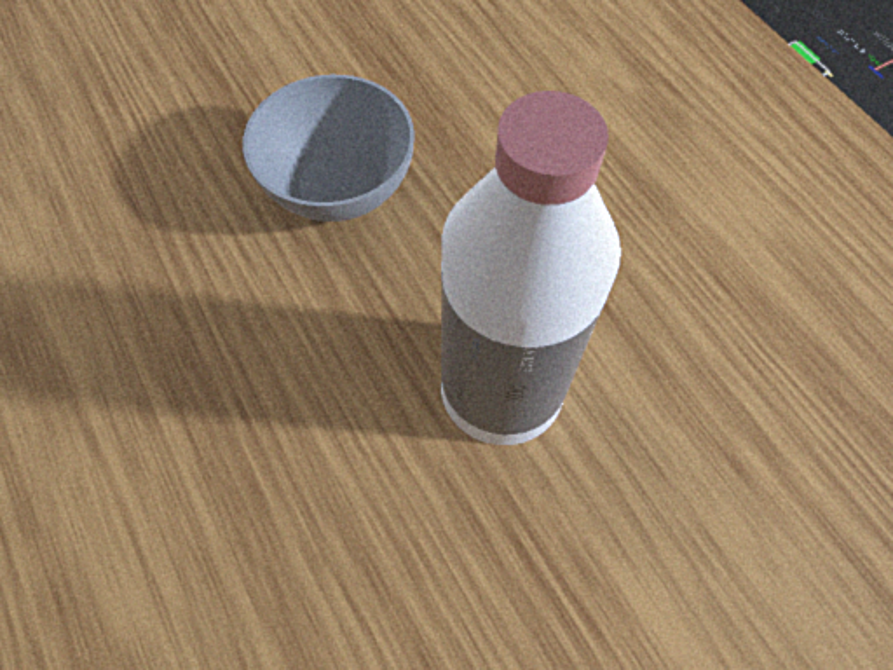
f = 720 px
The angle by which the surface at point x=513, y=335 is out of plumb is 0°.
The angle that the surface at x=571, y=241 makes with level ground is 64°.
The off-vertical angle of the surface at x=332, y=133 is 39°.
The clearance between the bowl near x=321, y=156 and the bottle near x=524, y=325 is 7.7 cm.
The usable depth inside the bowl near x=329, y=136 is 3.8 cm.
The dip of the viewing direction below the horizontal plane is 63°.
